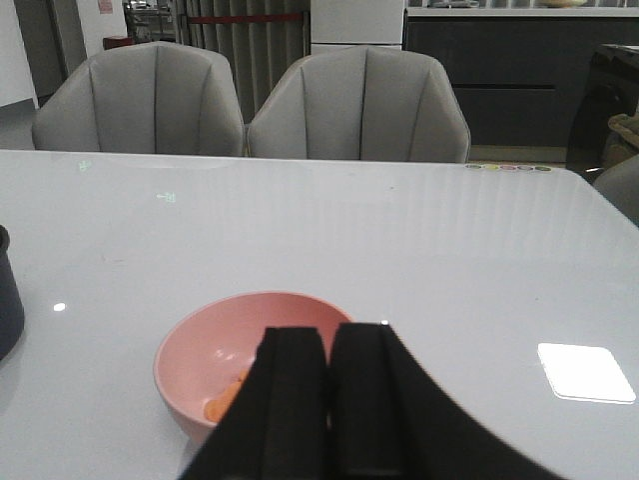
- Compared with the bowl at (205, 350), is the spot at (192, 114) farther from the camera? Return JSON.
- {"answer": true}
